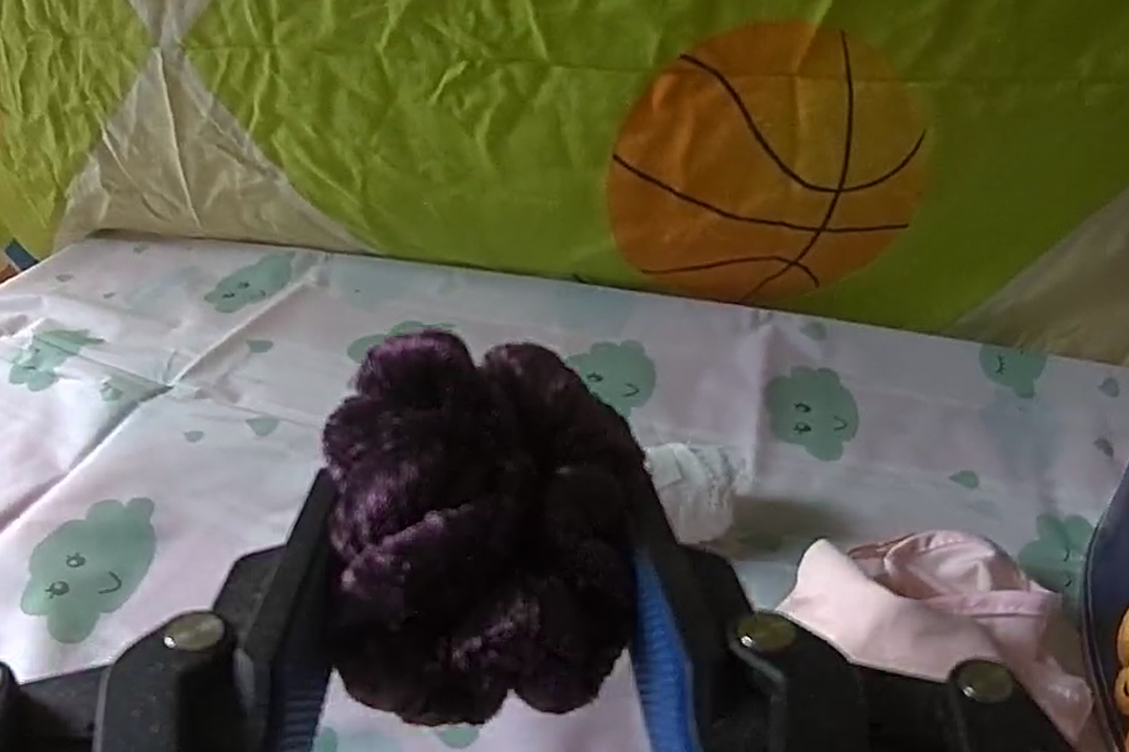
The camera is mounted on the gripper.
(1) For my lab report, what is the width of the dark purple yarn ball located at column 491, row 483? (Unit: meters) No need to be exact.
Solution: Around 0.04 m, I'd say.
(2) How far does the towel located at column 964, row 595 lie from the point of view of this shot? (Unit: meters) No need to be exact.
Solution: About 0.17 m.
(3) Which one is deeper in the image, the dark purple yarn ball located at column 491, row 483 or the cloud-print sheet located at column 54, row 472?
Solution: That would be the cloud-print sheet.
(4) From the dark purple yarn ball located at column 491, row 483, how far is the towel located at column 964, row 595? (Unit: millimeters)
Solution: roughly 166 mm
